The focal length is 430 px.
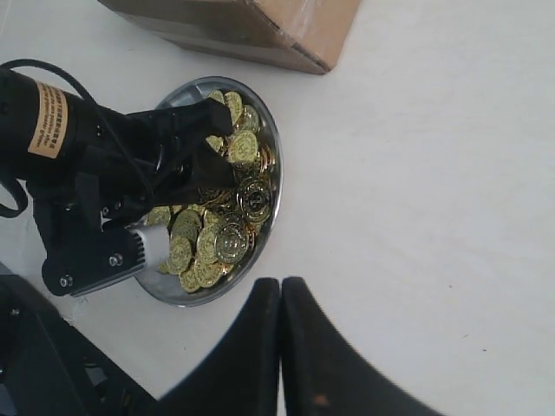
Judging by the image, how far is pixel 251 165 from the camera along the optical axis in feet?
1.12

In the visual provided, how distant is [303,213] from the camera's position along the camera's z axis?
1.073 ft

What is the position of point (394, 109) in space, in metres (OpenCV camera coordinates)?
(0.082, -0.057, 0.298)

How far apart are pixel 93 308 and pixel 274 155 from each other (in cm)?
28.2

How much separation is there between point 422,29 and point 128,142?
0.689 ft

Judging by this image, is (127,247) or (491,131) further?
(491,131)

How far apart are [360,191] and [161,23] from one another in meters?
0.21

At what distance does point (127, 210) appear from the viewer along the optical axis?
25.0cm

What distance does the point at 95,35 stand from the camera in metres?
0.57

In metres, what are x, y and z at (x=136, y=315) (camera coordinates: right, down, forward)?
(-0.136, 0.121, 0.420)

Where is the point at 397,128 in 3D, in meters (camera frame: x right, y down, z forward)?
(0.083, -0.043, 0.294)

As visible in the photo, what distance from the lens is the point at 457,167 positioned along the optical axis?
267 millimetres

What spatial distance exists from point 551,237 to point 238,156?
0.22 metres

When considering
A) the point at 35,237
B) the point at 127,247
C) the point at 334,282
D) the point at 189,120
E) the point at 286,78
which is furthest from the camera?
the point at 35,237

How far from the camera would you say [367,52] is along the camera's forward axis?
320 millimetres

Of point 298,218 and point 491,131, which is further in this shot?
point 298,218

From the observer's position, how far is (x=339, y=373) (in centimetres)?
7.1

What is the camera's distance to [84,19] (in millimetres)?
597

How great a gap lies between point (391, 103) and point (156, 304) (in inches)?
10.93

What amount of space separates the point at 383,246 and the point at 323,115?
0.11 m

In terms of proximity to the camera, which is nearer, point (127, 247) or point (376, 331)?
point (127, 247)

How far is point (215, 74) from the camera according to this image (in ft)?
1.36

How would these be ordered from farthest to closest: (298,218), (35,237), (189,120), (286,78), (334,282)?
(35,237) → (286,78) → (298,218) → (334,282) → (189,120)
